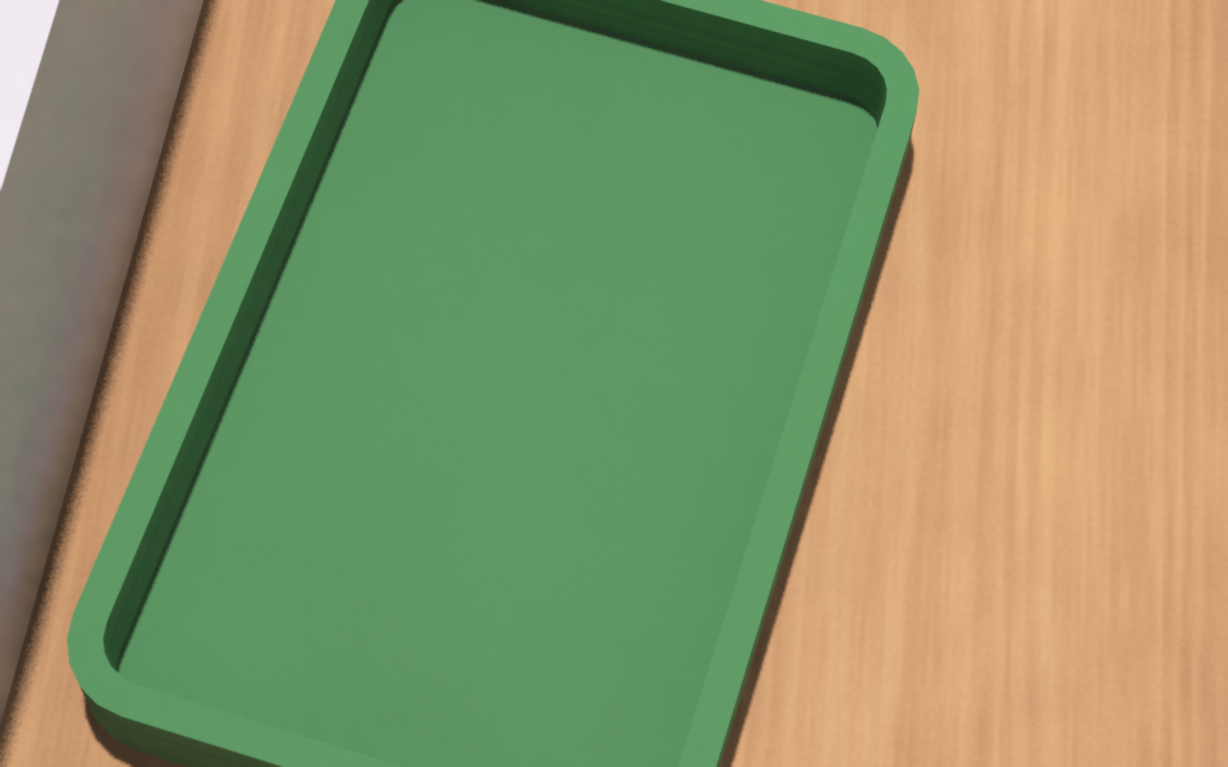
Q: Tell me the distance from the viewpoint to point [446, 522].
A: roughly 42.3 centimetres
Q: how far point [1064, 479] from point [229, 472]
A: roughly 13.6 centimetres
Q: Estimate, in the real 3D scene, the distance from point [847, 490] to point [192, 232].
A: roughly 11.9 centimetres
